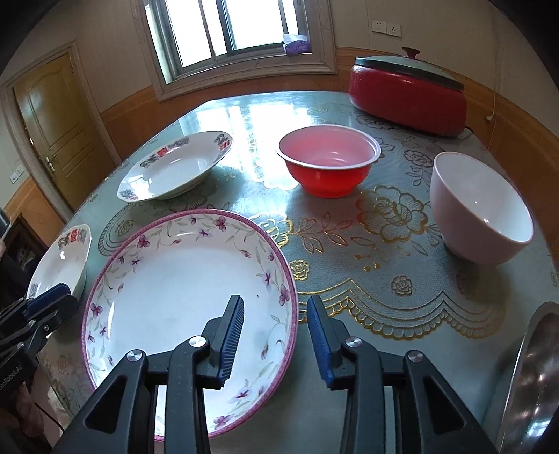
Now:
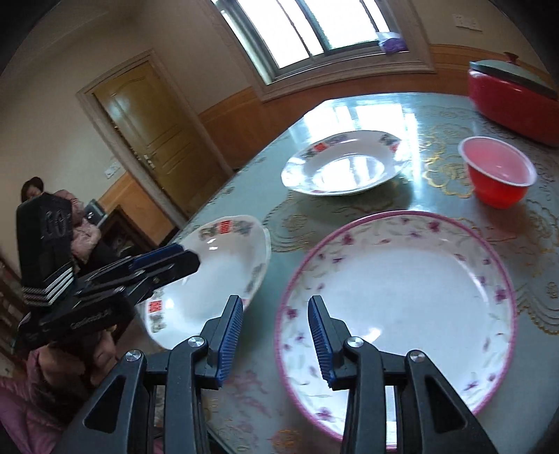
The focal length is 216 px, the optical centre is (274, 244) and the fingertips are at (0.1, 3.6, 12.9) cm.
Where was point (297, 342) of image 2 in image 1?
[100, 334]
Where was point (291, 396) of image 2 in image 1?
[89, 376]
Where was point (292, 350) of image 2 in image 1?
[94, 341]
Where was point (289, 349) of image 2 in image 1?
[92, 340]
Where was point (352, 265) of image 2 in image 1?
[147, 266]
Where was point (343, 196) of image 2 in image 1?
[164, 199]
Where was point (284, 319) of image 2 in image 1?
[90, 314]
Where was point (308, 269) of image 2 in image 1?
[110, 270]
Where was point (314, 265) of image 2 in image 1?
[116, 267]
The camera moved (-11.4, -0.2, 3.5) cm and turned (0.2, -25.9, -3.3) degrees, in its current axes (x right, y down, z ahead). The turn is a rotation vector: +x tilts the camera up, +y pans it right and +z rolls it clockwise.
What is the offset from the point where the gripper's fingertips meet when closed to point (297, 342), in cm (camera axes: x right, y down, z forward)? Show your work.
Same point in image 1: (100, 334)
Lens distortion: too large to triangulate
Estimated depth ≈ 17.0 cm
Right of the camera ≈ 1.9 cm
Down from the camera ≈ 8.3 cm
From the fingertips = (right, down, depth) - fingertips = (1.9, 8.3, 17.0) - (0.1, 3.6, 12.9) = (1.8, 4.7, 4.1) cm
Between the fingers? no
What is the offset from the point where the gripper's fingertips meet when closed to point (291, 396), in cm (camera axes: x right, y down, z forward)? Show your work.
Same point in image 1: (89, 376)
Lens distortion: too large to triangulate
Estimated depth ≈ 12.4 cm
Right of the camera ≈ 1.2 cm
Down from the camera ≈ 10.7 cm
From the fingertips = (right, down, depth) - fingertips = (1.2, 10.7, 12.4) - (0.1, 3.6, 12.9) = (1.1, 7.1, -0.5) cm
Between the fingers? no
